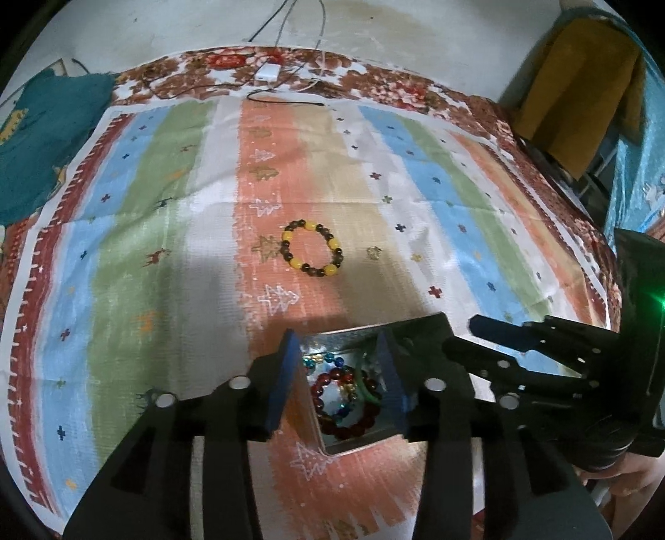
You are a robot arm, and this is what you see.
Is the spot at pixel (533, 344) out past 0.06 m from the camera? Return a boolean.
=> True
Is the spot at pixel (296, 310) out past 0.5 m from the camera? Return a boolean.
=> False
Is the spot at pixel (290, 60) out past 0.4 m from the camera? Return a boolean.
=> True
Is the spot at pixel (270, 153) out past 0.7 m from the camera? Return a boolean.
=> False
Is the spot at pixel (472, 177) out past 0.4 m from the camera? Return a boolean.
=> True
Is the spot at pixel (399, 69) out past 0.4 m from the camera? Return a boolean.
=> True
